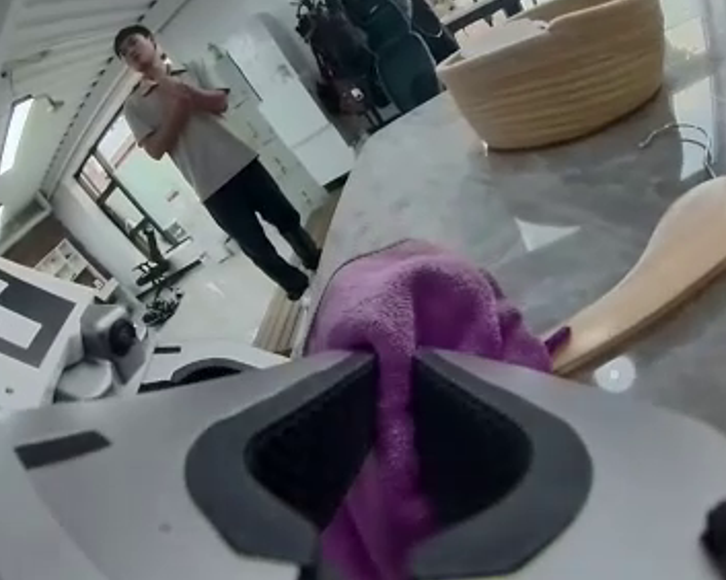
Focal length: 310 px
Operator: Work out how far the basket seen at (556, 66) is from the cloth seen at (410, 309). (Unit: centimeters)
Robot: It comes to 20.6 centimeters.
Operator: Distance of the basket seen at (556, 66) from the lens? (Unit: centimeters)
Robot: Maybe 15.7 centimeters.
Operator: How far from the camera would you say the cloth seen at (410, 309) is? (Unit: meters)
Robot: Close to 0.110 meters.
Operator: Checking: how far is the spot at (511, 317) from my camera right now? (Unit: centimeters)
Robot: I'd say 11.2 centimeters.
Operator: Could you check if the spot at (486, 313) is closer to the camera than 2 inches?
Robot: No
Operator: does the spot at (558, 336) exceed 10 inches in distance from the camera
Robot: No
